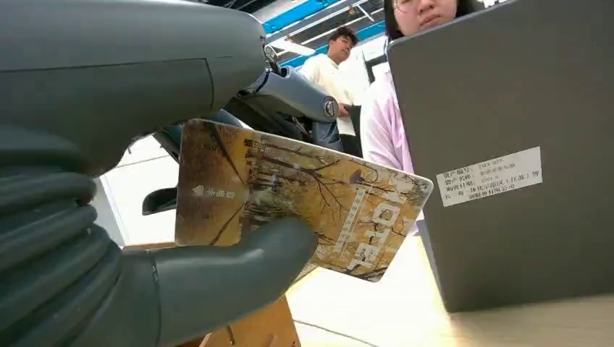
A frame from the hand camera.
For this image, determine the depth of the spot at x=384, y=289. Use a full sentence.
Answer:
Seen from the camera, the spot at x=384, y=289 lies at a depth of 0.397 meters.
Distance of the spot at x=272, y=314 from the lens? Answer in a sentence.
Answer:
The camera's distance to the spot at x=272, y=314 comes out to 0.235 meters.
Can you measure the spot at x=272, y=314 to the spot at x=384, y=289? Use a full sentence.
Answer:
A straight line from the spot at x=272, y=314 to the spot at x=384, y=289 would be 0.208 meters long.
